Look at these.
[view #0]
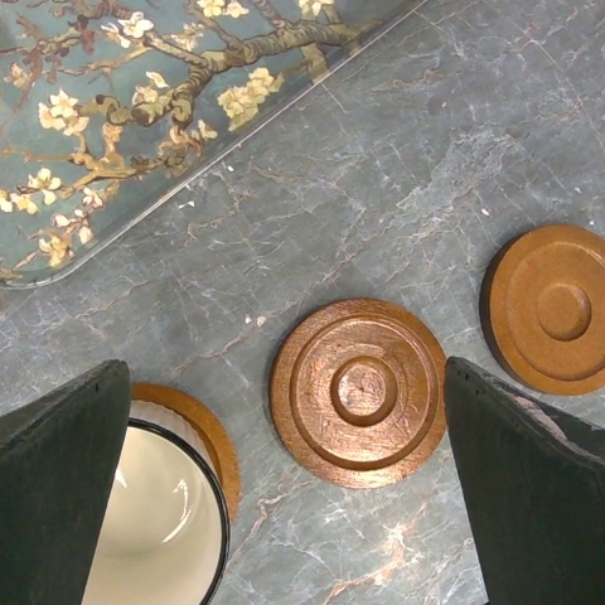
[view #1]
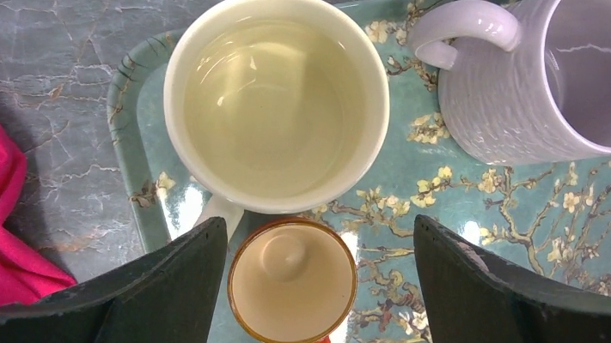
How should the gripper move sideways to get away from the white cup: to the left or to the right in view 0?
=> right
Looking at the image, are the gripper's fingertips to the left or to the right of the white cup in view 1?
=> left
